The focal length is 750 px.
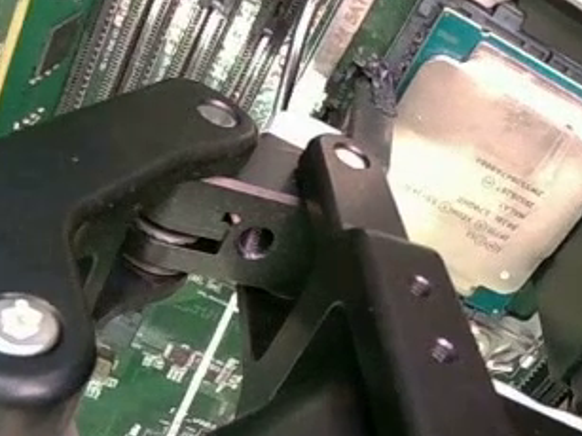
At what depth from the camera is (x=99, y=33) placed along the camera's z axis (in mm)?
146

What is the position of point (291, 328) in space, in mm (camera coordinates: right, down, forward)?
(0, 15, 102)

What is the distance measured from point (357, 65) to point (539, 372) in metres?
0.087

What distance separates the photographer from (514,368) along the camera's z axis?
0.172m

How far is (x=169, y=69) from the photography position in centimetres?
14.8

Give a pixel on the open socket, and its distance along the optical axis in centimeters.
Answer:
[550, 19], 13.3 centimeters

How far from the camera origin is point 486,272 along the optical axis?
6.03 inches

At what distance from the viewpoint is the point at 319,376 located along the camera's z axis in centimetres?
8.2

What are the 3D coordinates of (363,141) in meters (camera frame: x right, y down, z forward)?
(0.012, -0.013, 0.123)

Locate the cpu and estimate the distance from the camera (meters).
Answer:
[507,163], 0.138 meters

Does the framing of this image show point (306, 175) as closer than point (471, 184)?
Yes

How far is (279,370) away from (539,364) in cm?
9.6

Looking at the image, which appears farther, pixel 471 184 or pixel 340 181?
pixel 471 184

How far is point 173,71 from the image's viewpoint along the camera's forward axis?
0.148 m

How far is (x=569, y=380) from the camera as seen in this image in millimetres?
127

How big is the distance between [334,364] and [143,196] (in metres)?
0.032

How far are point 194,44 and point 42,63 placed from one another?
2.7 centimetres

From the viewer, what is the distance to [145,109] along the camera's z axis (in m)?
0.107

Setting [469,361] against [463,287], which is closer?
[469,361]
